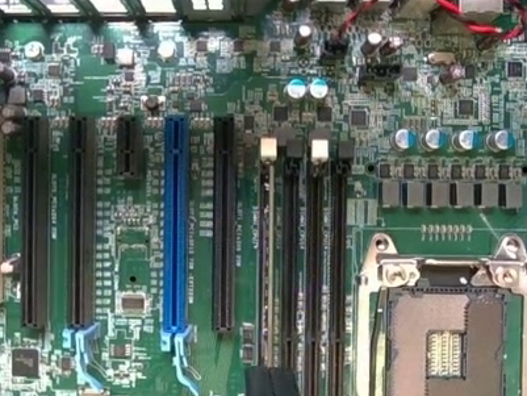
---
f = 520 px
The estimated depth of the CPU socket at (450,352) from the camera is 22.8 cm.
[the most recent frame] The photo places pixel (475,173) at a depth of 22.8 cm.
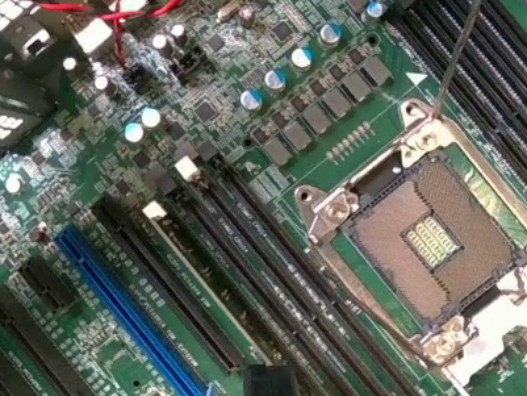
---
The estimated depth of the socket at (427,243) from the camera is 21.9 cm.
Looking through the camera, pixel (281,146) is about 21.1 cm away.
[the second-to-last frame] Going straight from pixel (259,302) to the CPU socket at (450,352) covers 8.5 cm.
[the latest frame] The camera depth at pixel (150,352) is 20.9 cm.
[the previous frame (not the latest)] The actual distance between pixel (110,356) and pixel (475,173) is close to 17.7 cm.
